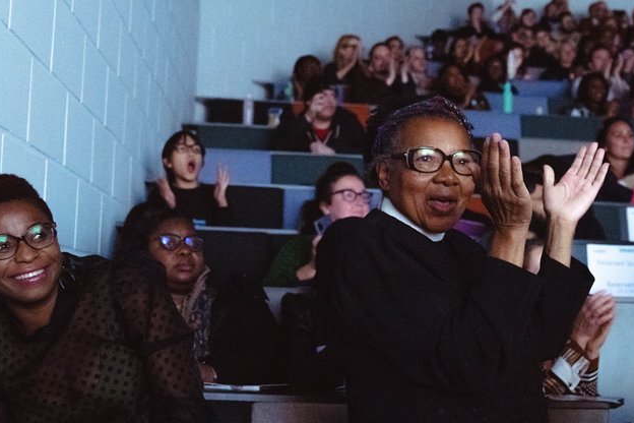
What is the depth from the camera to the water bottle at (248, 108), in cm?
664.1
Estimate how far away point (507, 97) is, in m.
7.133
